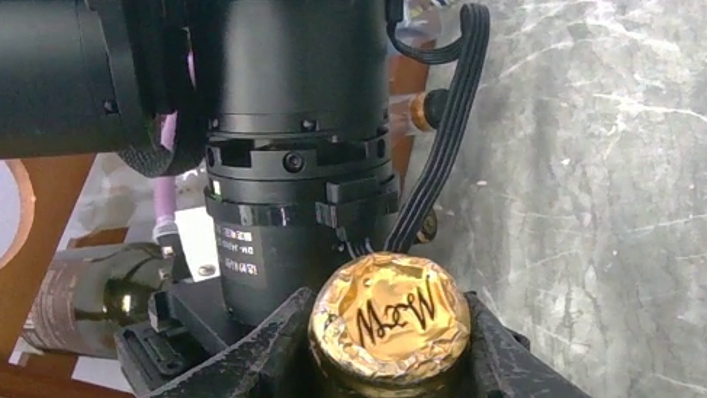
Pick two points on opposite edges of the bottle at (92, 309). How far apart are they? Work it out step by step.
Actual size ≈ 7.2 cm
Edges: (74, 352), (121, 244)
Size in pixels = √((121 − 74)² + (352 − 244)²) = 118 px
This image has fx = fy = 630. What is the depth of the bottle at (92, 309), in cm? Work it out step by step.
Depth = focal length × actual size ÷ size in pixels = 630 × 7.2 ÷ 118 = 38.4 cm
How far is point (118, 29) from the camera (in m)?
0.150
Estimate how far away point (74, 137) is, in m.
0.165
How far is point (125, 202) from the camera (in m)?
0.456
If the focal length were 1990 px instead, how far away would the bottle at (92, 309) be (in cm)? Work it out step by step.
Depth = focal length × actual size ÷ size in pixels = 1990 × 7.2 ÷ 118 = 121.4 cm
